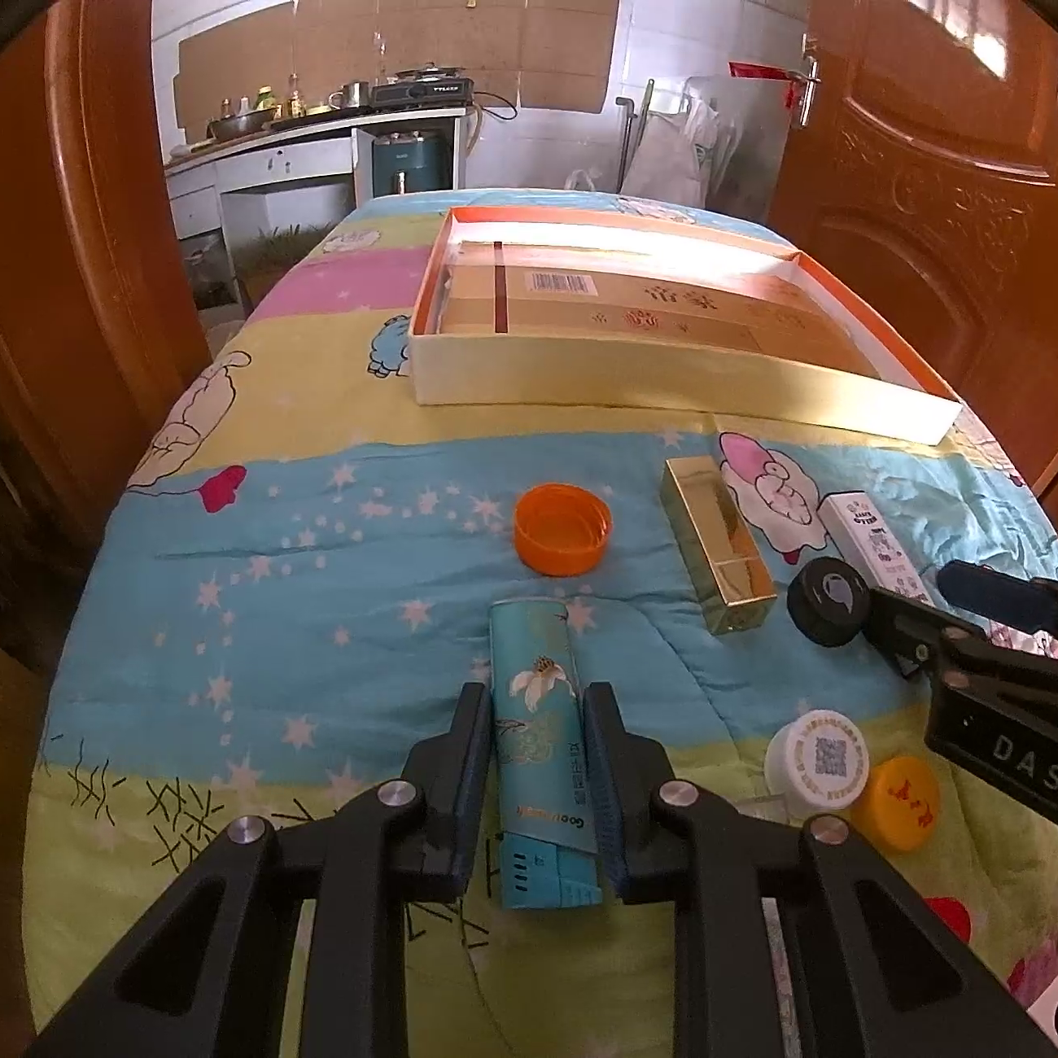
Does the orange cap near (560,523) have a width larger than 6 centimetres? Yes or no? no
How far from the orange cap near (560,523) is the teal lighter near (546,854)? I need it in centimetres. 9.7
